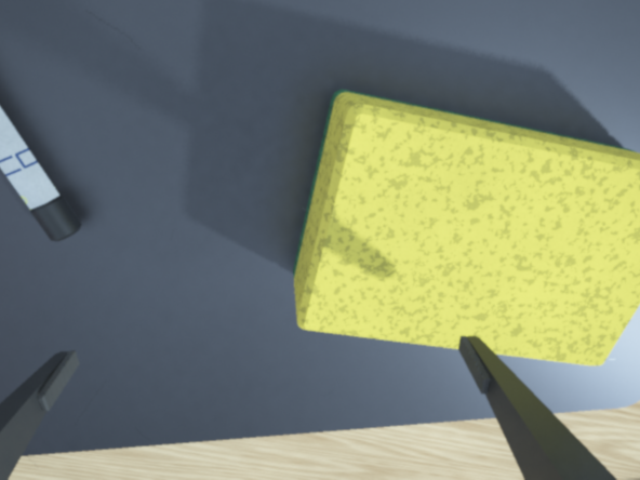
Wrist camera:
how much distance between gripper fingers and the sponge near x=470, y=234
In centimetres, please. Use a full sentence.

From the end effector fingertips to the sponge near x=470, y=234 it is 6 cm.

how much distance between gripper fingers and point x=288, y=401
In centimetres, please. Use a full sentence.

From the end effector fingertips to point x=288, y=401 it is 8 cm.

how much distance between gripper fingers and point x=137, y=435
In centimetres, please. Use a full sentence.

From the end effector fingertips to point x=137, y=435 it is 11 cm.

